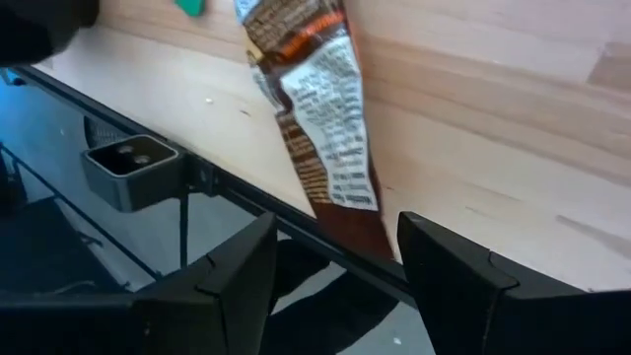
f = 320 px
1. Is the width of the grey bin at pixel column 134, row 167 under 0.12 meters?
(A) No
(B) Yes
(B)
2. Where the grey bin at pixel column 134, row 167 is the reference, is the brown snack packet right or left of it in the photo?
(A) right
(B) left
(A)
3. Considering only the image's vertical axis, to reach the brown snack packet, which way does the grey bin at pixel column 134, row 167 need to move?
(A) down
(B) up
(B)
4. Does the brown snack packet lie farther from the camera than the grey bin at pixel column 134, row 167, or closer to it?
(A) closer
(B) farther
(A)
